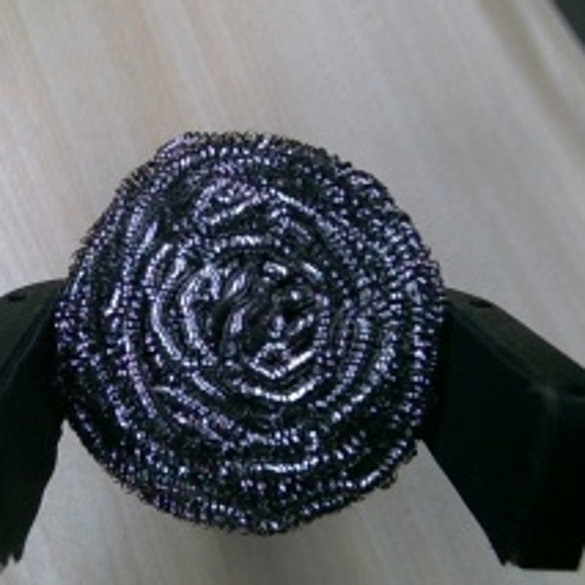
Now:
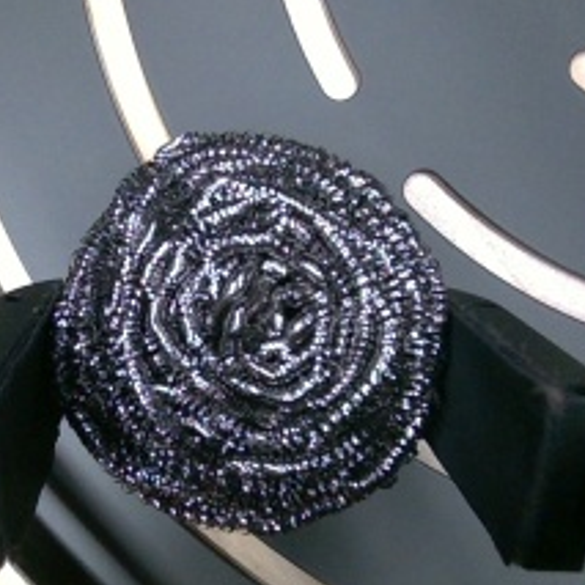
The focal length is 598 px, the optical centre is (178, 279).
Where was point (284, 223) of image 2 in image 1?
moved
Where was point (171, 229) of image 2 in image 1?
moved
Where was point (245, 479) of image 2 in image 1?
moved
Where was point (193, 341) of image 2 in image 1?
moved
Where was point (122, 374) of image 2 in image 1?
moved
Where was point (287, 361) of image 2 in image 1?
moved
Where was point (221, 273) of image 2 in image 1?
moved
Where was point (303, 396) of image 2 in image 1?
moved
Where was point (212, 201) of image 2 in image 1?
moved
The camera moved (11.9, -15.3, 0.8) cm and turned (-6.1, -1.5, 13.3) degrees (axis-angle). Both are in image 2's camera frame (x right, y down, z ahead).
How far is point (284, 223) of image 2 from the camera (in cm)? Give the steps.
Same point in image 1: it moved, so can't triangulate
Estimated depth ≈ 7.2 cm
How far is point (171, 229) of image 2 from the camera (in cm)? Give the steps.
Same point in image 1: it moved, so can't triangulate
Estimated depth ≈ 7.6 cm
